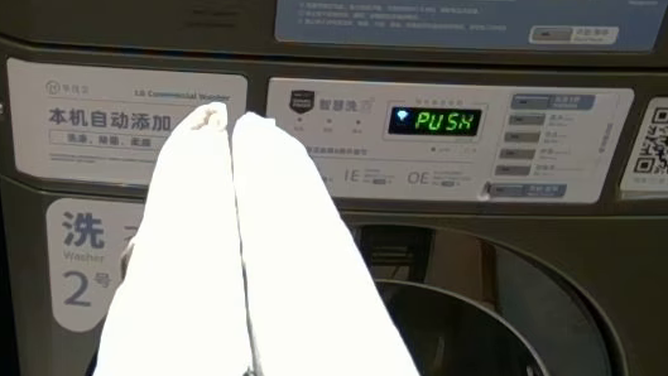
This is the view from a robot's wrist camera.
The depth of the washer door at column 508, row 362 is 0.853 m.
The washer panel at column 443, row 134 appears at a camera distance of 0.690 m.
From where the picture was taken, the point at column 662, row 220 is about 0.779 m away.
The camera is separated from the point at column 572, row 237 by 0.769 m.
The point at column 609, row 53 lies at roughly 0.675 m from the camera.
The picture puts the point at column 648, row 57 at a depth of 0.684 m.
